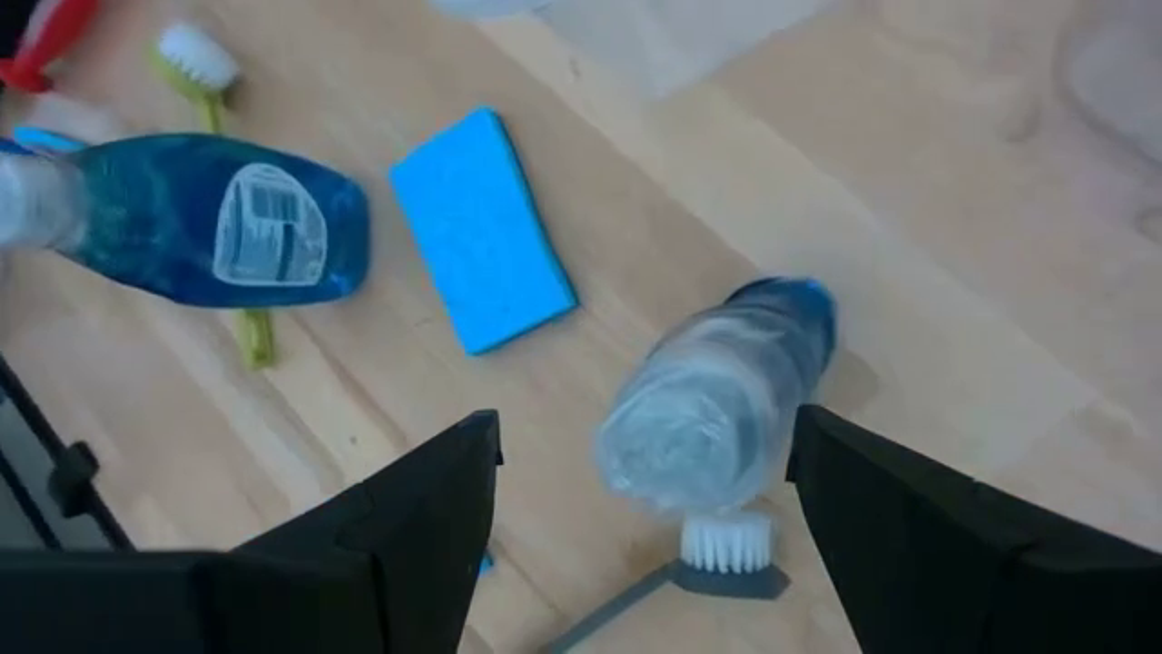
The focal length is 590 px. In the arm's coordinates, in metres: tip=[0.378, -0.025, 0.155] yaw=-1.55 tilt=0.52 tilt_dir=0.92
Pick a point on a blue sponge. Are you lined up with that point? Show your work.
Blue sponge: at (458, 180)
Spot straight below the gripper: (641, 430)
Error right in the image ≈ -0.136 m
Error up in the image ≈ 0.082 m
Image right, in the arm's axes = (cos(yaw), sin(yaw)) = (cos(-1.55), sin(-1.55)) = (0.021, -1.000)
Image up, in the arm's axes = (-sin(yaw), cos(yaw)) = (1.000, 0.021)
Move = error right × image right + error up × image up = -0.136 × (0.021, -1.000) + 0.082 × (1.000, 0.021) = (0.079, 0.138) m
Target = tip + move = (0.378, -0.025) + (0.079, 0.138) = (0.457, 0.113) m
Length of the move = √(0.079² + 0.138²) = 0.159 m
Lined up (within 0.02 m)? 0.159 ≥ 0.02, so no
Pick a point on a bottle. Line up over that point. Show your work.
Bottle: at (207, 218)
Spot straight below the gripper: (641, 430)
Error right in the image ≈ -0.202 m
Error up in the image ≈ 0.057 m
Image right, in the arm's axes = (cos(yaw), sin(yaw)) = (cos(-1.55), sin(-1.55)) = (0.021, -1.000)
Image up, in the arm's axes = (-sin(yaw), cos(yaw)) = (1.000, 0.021)
Move = error right × image right + error up × image up = -0.202 × (0.021, -1.000) + 0.057 × (1.000, 0.021) = (0.053, 0.203) m
Target = tip + move = (0.378, -0.025) + (0.053, 0.203) = (0.431, 0.178) m
Length of the move = √(0.053² + 0.203²) = 0.210 m
Already lined up (within 0.02 m)? 0.210 ≥ 0.02, so no
